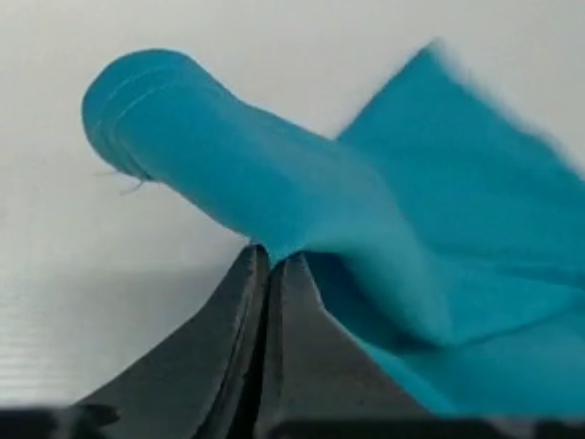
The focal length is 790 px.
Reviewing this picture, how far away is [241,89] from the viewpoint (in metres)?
0.489

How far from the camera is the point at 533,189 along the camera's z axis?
514 millimetres

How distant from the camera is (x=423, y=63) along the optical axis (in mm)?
535

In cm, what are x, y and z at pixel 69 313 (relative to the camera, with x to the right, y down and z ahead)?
(-11.8, 4.9, 42.0)

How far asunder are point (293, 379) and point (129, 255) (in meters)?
0.364

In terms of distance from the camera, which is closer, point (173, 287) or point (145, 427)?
point (145, 427)

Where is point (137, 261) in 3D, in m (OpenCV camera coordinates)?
(-0.086, 0.023, 0.440)

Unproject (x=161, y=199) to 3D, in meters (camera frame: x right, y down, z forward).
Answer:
(-0.075, -0.012, 0.453)

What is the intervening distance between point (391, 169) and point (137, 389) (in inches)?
16.31

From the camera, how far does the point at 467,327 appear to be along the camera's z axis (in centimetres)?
43.7

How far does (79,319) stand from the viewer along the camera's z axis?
421 millimetres

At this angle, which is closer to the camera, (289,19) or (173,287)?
(173,287)

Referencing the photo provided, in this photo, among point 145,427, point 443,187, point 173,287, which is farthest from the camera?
point 443,187

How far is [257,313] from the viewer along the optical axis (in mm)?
113

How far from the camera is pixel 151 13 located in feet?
1.583

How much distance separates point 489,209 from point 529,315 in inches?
2.88

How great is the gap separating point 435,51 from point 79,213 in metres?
0.267

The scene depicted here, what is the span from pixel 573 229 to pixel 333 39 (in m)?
0.200

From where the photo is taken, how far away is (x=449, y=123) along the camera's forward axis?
0.517m

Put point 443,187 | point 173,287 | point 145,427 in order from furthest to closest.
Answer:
point 443,187 → point 173,287 → point 145,427

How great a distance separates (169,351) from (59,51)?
0.397 m

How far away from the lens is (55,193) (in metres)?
0.434
